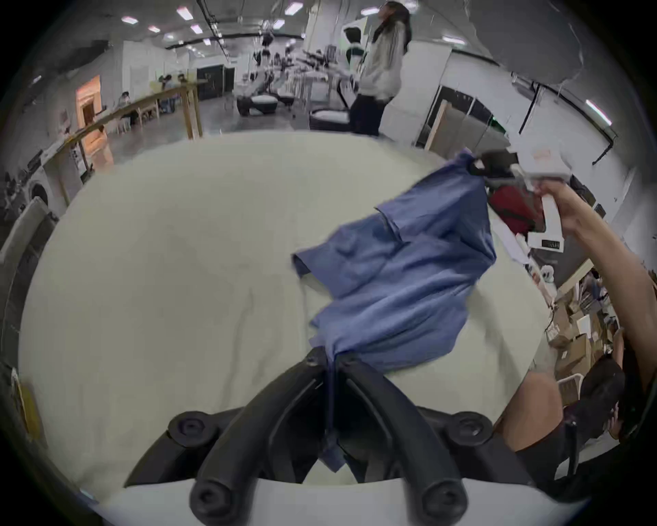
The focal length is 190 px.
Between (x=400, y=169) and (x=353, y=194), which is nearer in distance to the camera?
(x=353, y=194)

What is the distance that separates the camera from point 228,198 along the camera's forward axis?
370 mm

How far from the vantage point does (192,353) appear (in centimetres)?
18.3

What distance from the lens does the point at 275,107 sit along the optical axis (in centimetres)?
264.8

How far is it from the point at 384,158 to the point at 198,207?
696 mm

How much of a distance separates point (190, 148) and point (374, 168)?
2.304ft

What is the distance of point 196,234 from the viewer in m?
0.296

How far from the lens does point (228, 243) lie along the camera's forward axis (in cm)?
29.5

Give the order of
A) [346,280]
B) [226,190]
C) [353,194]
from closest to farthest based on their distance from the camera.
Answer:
[346,280], [226,190], [353,194]

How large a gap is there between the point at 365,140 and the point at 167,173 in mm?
873

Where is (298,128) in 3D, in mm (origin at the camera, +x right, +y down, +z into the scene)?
(-426, -1929, 2326)

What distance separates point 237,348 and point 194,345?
6.0cm

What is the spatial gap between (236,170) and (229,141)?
0.951 ft

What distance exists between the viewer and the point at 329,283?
27.3 centimetres

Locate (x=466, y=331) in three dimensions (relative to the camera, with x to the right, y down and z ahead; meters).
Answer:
(0.242, 0.120, 0.273)

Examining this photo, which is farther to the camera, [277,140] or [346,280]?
[277,140]

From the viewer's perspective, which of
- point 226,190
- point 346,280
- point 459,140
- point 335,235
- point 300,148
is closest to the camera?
point 346,280

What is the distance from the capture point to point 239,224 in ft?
1.070

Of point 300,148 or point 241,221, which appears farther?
point 300,148

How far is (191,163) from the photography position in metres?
0.458

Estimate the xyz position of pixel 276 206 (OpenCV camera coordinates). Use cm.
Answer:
(-10.6, -11.5, 37.5)

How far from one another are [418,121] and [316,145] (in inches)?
96.63

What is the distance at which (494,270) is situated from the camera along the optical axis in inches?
15.86
